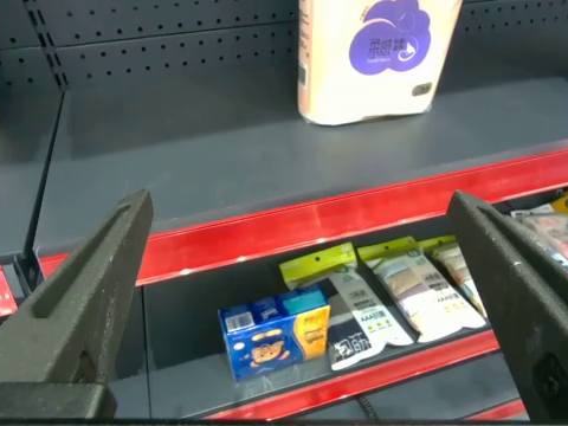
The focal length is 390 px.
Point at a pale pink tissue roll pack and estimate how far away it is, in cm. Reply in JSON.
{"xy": [375, 43], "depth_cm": 37.4}
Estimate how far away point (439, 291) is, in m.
0.727
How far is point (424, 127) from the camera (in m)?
0.424
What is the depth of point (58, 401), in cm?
6.2
